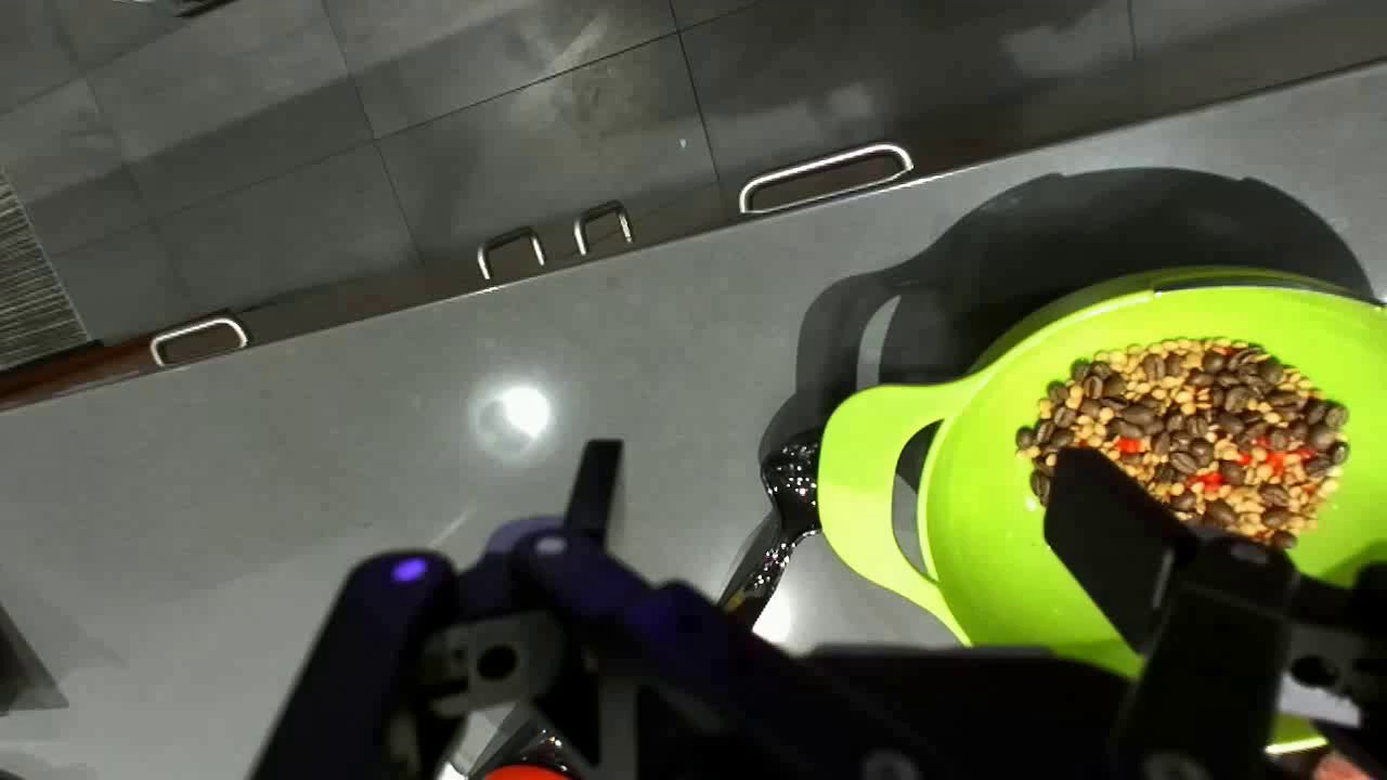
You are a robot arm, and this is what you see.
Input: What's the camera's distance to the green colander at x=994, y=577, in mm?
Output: around 349 mm
